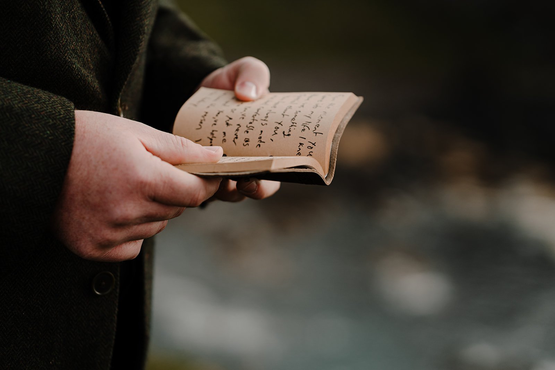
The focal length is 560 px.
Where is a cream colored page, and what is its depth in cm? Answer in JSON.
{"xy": [262, 122], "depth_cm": 43.1}
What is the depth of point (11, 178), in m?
0.32
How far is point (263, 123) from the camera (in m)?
0.43
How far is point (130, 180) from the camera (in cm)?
32.8
